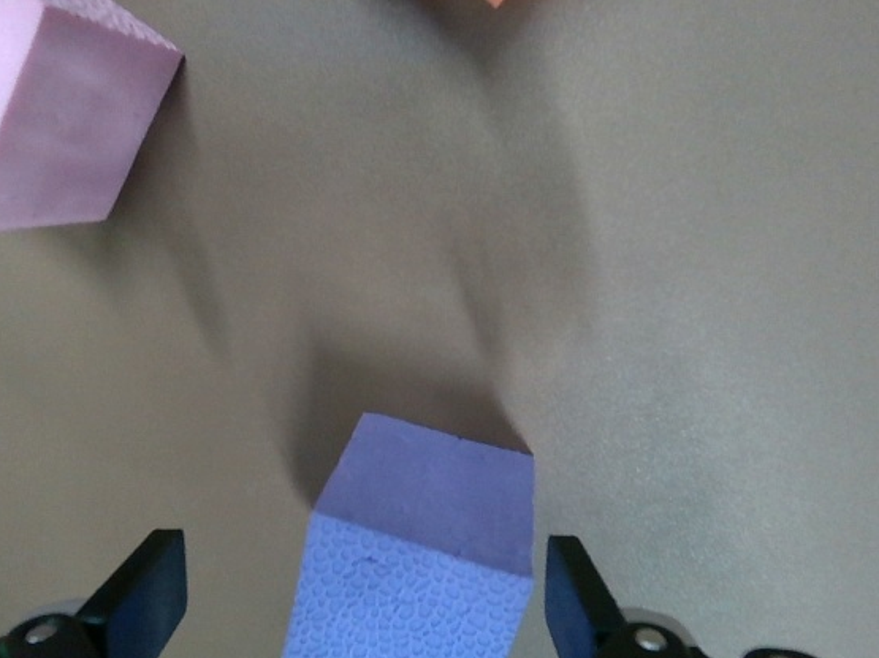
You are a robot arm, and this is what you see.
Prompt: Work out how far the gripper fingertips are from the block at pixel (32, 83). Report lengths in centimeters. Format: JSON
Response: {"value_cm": 14.7}

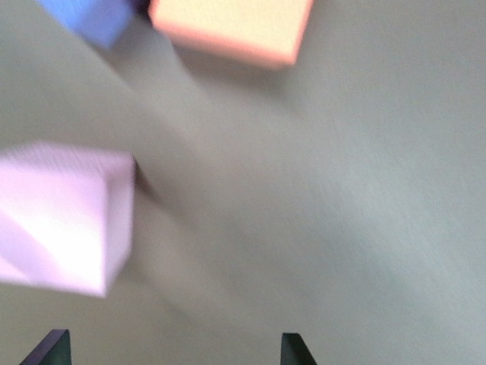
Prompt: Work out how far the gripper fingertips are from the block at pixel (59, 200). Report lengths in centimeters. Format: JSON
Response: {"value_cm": 9.0}

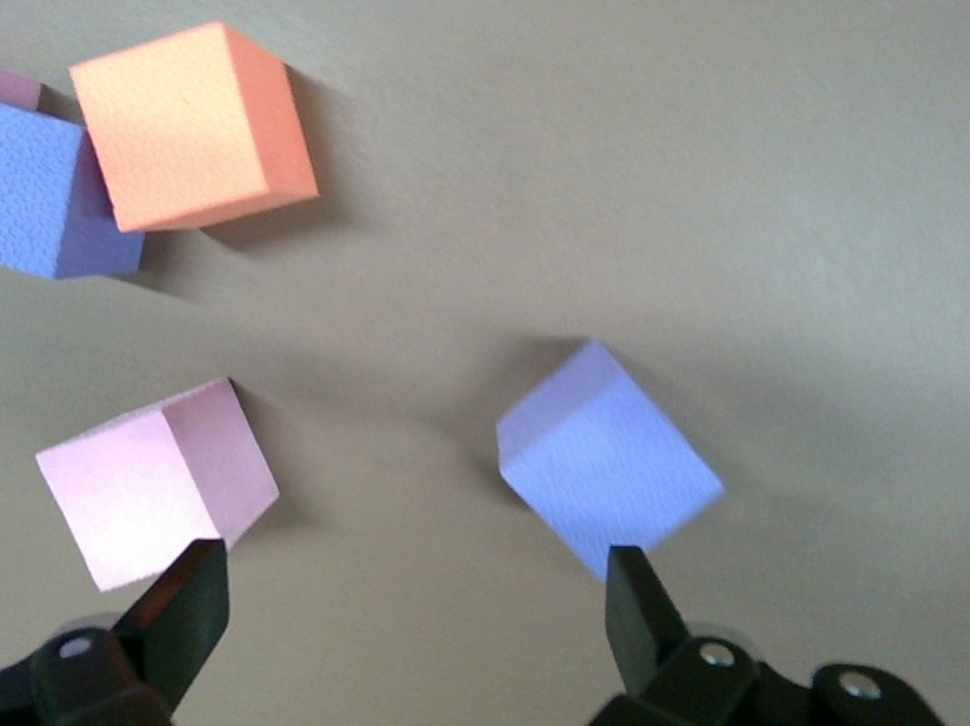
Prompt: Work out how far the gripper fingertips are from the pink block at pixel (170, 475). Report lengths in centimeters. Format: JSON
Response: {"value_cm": 13.6}

